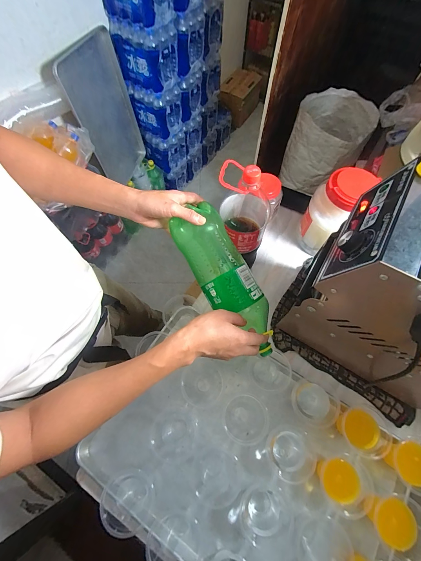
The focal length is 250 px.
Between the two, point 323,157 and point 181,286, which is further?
point 181,286

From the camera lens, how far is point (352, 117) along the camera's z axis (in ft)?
4.03

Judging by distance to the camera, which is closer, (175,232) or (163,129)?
(175,232)

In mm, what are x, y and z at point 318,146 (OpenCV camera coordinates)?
(485, -601, 1124)

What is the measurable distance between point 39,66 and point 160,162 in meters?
0.72

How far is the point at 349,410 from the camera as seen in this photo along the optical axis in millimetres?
531

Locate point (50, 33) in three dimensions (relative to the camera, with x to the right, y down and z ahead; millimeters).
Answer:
(-580, -899, 909)

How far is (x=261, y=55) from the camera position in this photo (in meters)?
1.98

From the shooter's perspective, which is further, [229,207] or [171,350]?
[229,207]

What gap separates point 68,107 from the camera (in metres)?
1.01

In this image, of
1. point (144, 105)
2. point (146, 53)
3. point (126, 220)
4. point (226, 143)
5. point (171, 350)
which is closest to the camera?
point (171, 350)

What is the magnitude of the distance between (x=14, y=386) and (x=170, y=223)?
0.36 m

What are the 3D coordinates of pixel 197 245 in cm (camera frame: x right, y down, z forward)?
(-2.4, -6.7, 47.2)

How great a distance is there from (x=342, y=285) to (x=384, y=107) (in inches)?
42.38

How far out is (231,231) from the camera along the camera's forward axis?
0.52 m

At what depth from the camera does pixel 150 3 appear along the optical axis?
936mm

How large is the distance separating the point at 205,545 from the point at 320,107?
5.620ft

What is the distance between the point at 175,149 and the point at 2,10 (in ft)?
2.84

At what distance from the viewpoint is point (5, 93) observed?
885mm

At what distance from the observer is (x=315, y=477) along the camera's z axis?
1.710ft

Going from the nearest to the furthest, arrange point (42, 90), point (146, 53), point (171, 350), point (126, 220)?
point (171, 350) → point (42, 90) → point (146, 53) → point (126, 220)

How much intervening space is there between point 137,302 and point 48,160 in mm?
573

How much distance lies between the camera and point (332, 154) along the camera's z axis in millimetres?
1119
